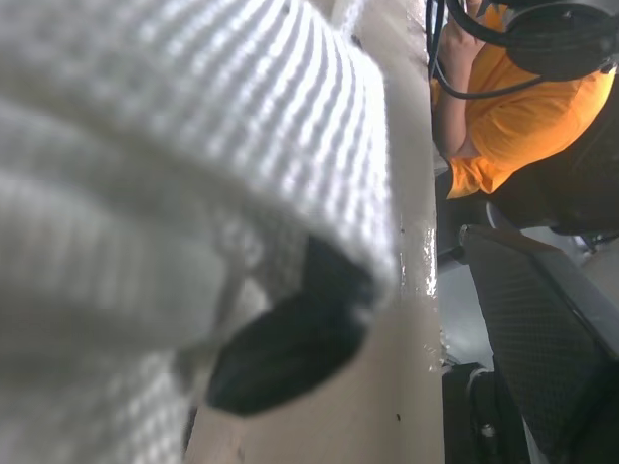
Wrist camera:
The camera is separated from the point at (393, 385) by 13.8 cm.
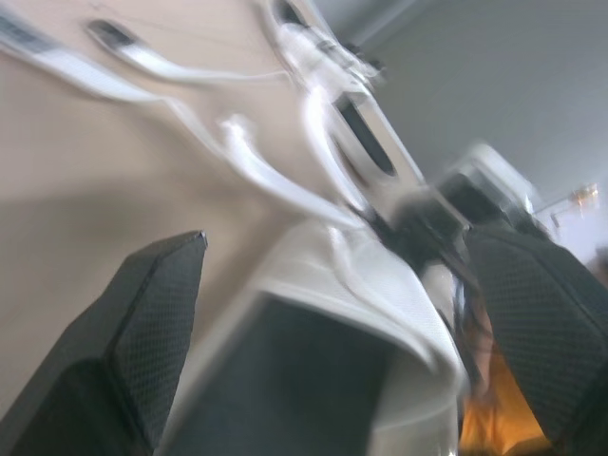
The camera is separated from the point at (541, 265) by 7.0 cm.
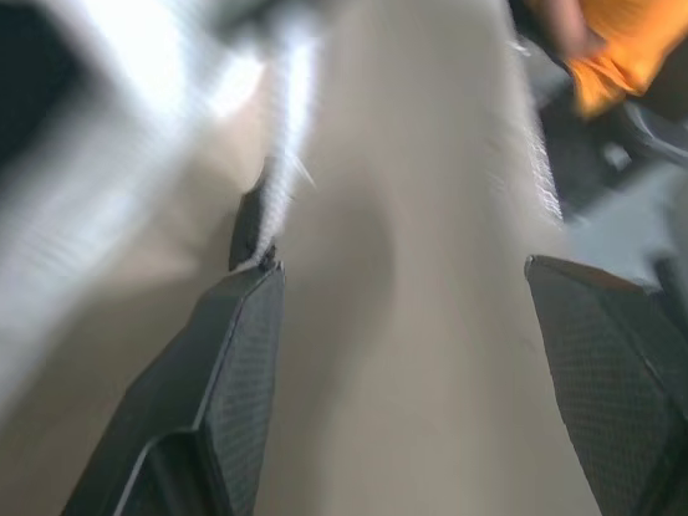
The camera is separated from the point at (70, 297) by 8.6 cm.
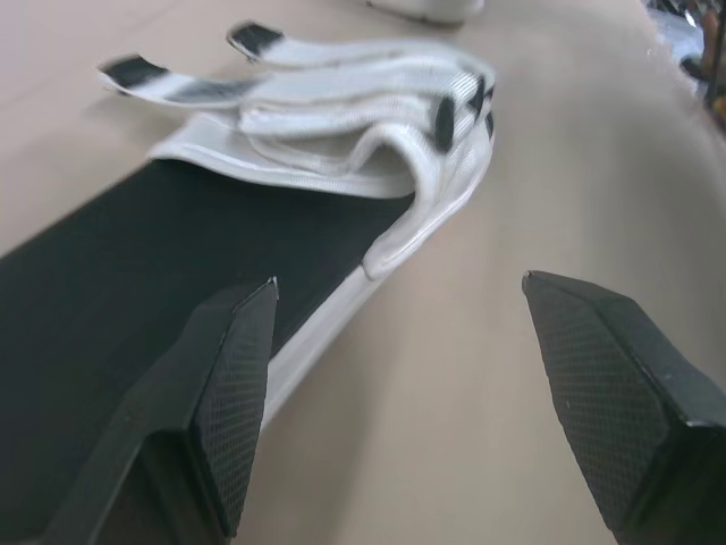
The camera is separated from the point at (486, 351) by 16.0 cm.
